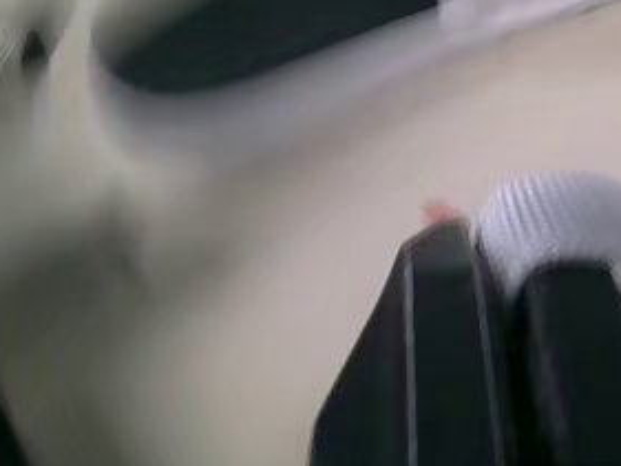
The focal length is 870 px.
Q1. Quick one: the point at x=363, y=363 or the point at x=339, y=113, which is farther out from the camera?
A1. The point at x=339, y=113, by depth.

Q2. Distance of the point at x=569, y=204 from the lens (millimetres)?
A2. I'd say 81 mm.

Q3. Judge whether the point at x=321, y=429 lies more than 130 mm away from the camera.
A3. No.

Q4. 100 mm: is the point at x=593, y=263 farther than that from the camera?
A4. No.

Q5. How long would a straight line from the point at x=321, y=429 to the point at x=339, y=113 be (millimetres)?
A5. I'd say 225 mm.

